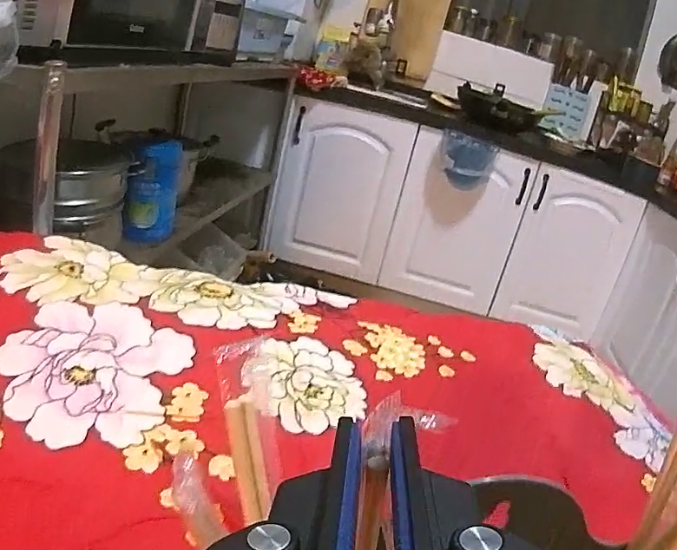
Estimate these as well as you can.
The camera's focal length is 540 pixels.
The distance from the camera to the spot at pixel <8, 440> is 31.0 cm.
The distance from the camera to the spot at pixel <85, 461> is 31.6 cm.
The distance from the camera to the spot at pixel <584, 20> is 195.9 cm.
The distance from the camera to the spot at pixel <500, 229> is 172.7 cm.
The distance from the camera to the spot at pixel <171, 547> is 27.8 cm.
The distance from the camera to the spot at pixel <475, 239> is 175.9 cm.
